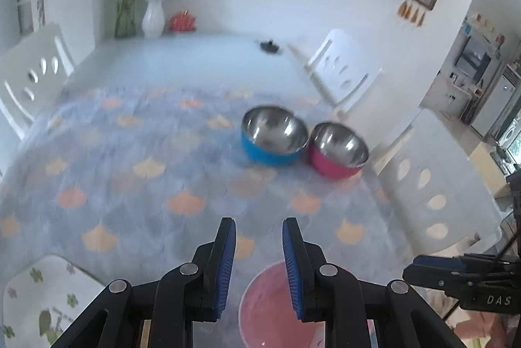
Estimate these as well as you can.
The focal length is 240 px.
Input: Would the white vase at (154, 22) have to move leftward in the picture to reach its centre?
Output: No
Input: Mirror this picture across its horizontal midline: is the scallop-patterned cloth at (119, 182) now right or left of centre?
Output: Left
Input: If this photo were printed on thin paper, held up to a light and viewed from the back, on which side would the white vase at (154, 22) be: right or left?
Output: Right
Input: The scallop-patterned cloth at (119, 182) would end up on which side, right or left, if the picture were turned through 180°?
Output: Right
